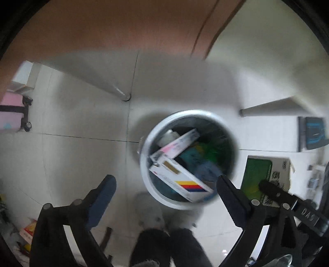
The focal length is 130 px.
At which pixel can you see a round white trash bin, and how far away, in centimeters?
(143, 166), 30.8 centimeters

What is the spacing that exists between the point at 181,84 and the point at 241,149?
452 mm

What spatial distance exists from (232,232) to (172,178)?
83.6 centimetres

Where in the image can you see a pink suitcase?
(12, 115)

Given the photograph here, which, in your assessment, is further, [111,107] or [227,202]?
[111,107]

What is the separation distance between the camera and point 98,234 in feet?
1.95

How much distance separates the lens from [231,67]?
515 mm

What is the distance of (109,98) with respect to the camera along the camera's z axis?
527 mm

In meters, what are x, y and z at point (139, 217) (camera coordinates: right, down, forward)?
(-0.131, 0.393, 0.535)

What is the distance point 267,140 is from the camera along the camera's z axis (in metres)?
0.58

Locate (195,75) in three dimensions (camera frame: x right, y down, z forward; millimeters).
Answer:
(144, -299, 519)

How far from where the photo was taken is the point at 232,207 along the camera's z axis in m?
0.08

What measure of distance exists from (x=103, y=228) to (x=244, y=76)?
1.25 metres

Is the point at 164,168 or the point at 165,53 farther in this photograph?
the point at 165,53

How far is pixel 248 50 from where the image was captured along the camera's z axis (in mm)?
494

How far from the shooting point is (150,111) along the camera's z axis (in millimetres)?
536

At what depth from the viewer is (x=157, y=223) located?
1.665 ft

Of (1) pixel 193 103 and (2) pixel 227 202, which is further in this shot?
(1) pixel 193 103

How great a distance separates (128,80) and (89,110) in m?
0.25
